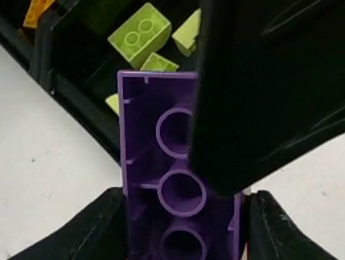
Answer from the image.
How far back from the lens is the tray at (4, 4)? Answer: 50.6cm
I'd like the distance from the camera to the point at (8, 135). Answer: 47.4cm
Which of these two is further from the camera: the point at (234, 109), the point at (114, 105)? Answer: The point at (114, 105)
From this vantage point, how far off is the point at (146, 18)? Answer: 44.9cm
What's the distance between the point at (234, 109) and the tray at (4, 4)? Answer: 46.1cm
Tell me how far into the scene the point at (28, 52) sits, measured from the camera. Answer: 44.8cm
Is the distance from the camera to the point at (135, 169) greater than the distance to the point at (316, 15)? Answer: Yes
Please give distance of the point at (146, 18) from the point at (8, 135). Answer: 16.3cm
